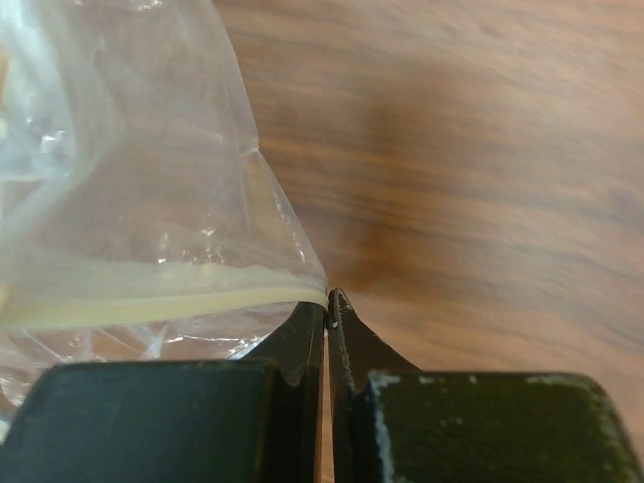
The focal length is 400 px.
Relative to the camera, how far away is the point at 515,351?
17.5cm

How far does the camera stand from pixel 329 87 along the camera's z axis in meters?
0.152

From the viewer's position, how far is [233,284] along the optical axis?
0.606 ft

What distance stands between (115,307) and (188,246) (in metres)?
0.047

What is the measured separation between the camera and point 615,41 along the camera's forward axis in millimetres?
127

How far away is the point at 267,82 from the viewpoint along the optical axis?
6.19 inches

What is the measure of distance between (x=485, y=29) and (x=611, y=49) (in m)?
0.040

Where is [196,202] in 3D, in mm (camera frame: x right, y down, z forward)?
(-62, -21, 182)

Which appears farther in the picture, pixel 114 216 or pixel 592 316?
pixel 114 216

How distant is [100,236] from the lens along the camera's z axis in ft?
0.643

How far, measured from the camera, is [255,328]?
0.192m

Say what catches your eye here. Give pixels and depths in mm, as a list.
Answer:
- zipper (152,292): 192 mm

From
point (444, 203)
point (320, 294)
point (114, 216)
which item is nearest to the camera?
point (320, 294)

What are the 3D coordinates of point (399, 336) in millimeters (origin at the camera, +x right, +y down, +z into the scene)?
(33, 42, 186)

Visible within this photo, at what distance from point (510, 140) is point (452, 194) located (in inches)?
1.12

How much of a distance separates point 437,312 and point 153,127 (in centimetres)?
15.0

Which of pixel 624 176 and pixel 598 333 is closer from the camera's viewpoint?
pixel 624 176

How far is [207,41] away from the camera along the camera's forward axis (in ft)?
0.513
